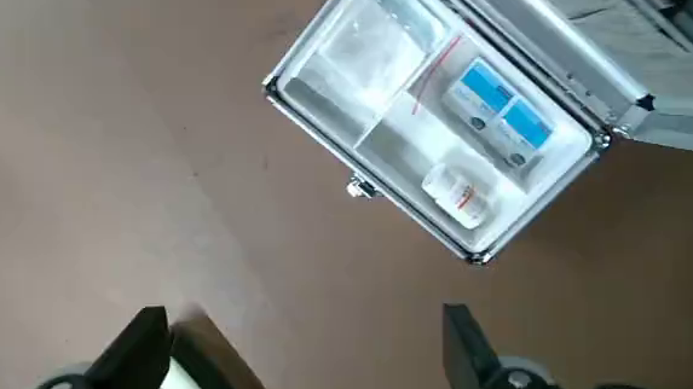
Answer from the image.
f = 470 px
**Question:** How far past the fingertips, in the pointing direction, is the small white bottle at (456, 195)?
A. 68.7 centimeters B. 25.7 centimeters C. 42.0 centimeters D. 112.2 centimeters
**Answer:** B.

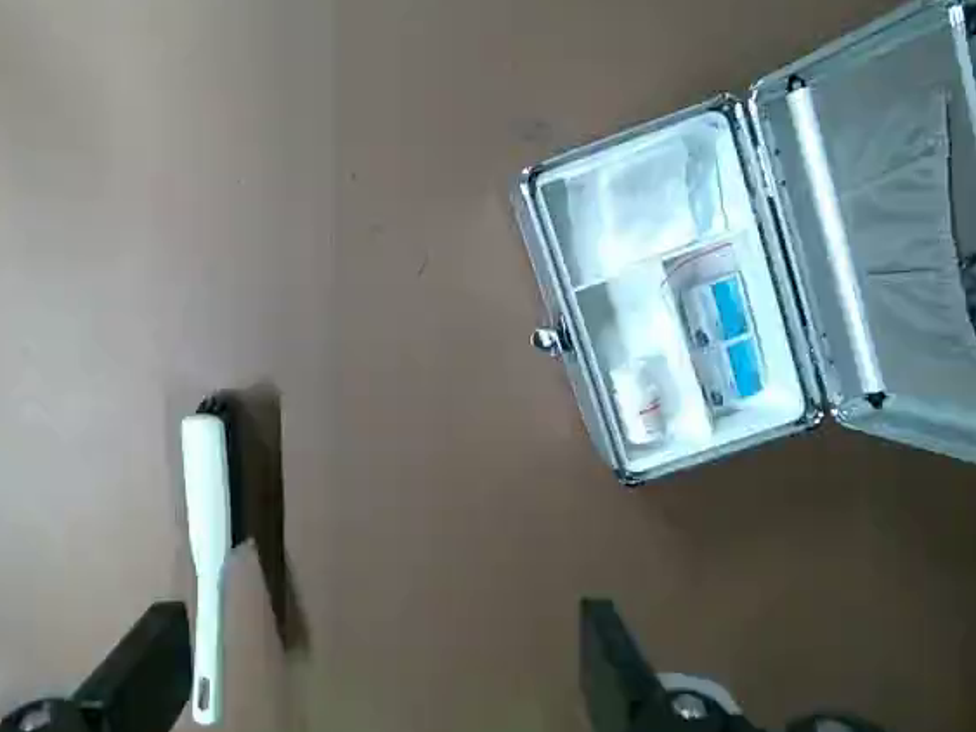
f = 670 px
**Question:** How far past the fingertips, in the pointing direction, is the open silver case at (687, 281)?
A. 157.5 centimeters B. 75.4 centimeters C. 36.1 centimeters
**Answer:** C.

